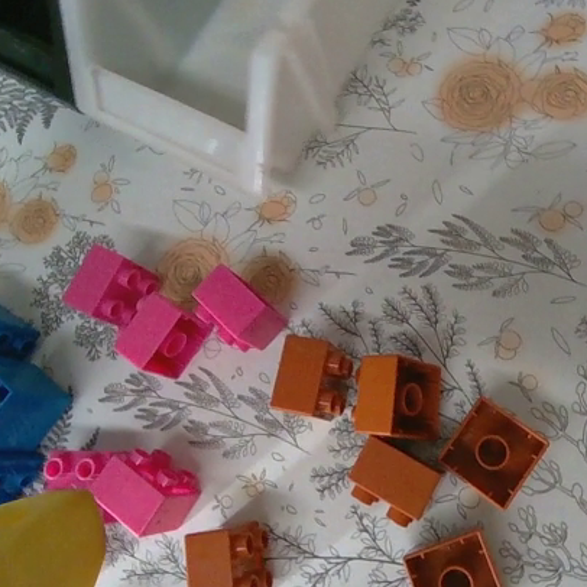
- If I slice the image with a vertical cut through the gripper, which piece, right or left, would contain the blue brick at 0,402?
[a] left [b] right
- a
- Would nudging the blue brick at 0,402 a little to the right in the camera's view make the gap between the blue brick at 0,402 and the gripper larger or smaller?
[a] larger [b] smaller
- b
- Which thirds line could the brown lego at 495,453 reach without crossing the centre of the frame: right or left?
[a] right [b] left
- a
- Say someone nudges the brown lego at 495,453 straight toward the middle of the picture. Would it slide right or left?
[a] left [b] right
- a
